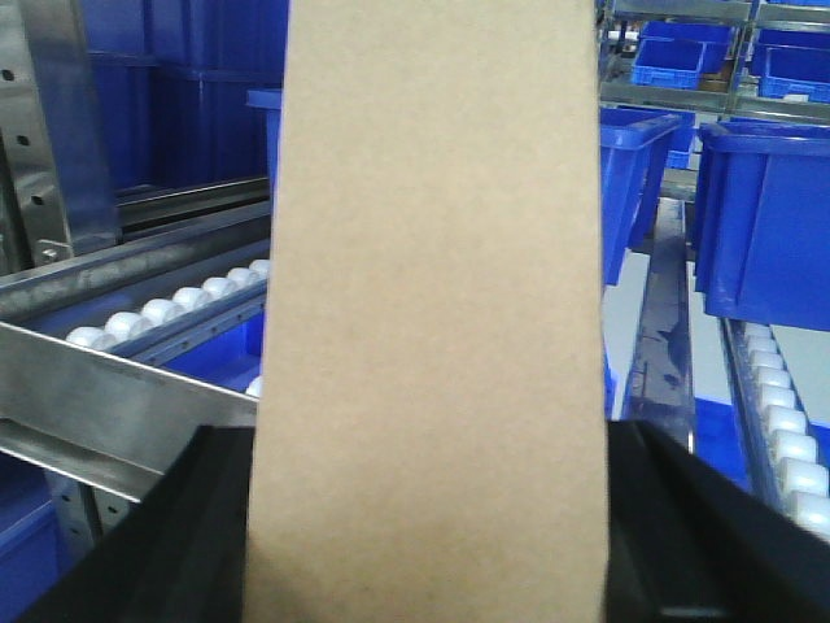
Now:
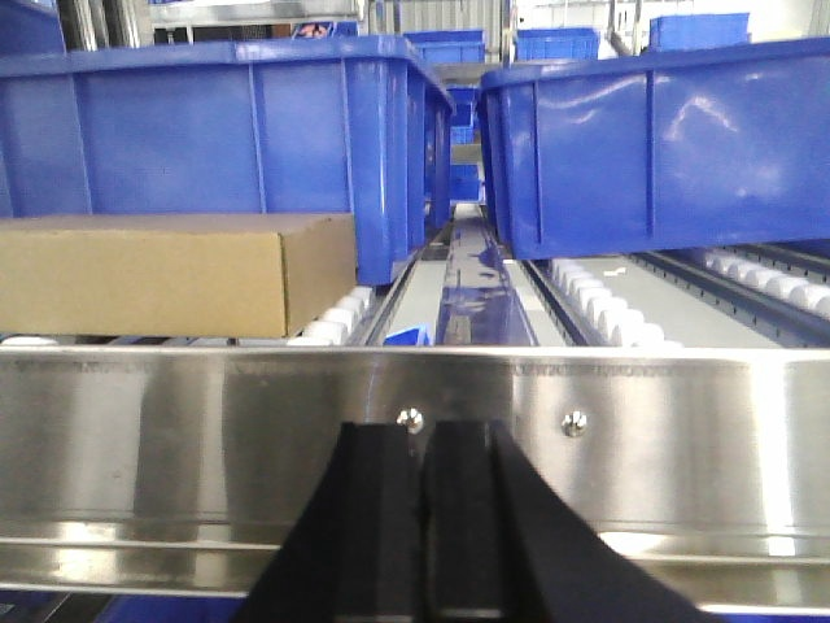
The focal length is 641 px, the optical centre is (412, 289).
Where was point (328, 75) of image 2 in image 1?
hidden
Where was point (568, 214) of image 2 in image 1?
[773, 286]
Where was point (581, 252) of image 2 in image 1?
[777, 321]
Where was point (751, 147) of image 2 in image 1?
out of view
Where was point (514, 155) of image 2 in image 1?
[728, 217]
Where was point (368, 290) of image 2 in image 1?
hidden
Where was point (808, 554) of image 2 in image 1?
out of view
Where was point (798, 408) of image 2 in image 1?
out of view
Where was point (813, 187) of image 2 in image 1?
out of view
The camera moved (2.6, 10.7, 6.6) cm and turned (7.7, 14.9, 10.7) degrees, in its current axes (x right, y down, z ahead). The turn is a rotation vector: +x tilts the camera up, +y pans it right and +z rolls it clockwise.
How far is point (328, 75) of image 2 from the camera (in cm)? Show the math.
Match in image 1: hidden, so can't triangulate
Depth ≈ 45.4 cm
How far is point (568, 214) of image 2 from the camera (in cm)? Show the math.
Match in image 1: (773, 286)
Lens distortion: small
Corrected for the turn = (773, 286) rotated by (-7.7, -14.9, -10.7) degrees = (580, 322)
Shift in y = 322 - 214 = 108 px
Pixels from centre = 322 - 289 = 33 px
Depth = (focal length * move down - pixels from centre * move ahead) / shift = (641 * 10.7 - 33 * 6.6) / 108 = (6858.7 - 217.8) / 108 = 6640.9 / 108 = 61.5 cm
